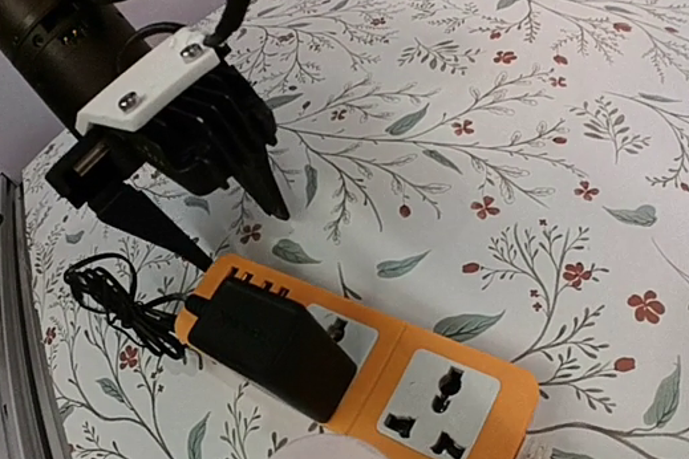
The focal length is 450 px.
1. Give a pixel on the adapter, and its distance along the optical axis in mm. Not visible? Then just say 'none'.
column 268, row 345, 129 mm
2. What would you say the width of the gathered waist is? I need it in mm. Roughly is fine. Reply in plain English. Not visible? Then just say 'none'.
none
